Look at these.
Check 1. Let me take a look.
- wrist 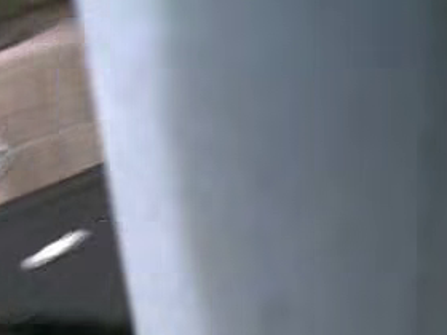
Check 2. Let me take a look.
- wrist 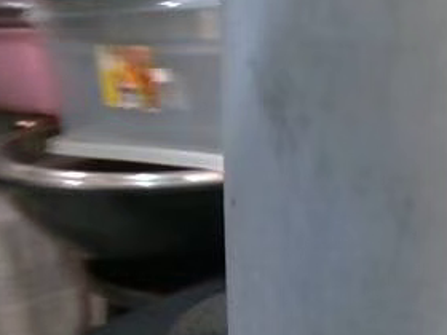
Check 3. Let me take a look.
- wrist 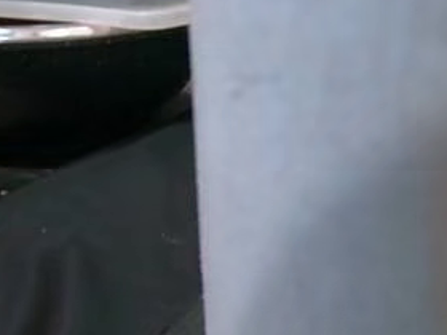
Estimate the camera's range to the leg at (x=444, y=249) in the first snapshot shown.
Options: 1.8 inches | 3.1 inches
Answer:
1.8 inches
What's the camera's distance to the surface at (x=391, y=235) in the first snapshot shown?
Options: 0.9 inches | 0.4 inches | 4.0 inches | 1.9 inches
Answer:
1.9 inches
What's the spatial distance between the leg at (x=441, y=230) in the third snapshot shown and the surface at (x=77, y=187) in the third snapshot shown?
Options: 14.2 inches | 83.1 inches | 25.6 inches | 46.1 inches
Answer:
14.2 inches
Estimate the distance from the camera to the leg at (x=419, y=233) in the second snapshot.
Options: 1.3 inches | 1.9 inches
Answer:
1.9 inches
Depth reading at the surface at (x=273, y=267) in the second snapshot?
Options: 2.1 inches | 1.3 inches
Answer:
2.1 inches
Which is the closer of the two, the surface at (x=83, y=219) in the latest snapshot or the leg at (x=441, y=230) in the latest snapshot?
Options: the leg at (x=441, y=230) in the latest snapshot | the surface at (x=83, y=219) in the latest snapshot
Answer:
the leg at (x=441, y=230) in the latest snapshot
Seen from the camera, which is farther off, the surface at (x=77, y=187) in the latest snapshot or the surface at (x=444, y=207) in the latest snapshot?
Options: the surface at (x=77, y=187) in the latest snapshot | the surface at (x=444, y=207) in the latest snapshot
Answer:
the surface at (x=77, y=187) in the latest snapshot
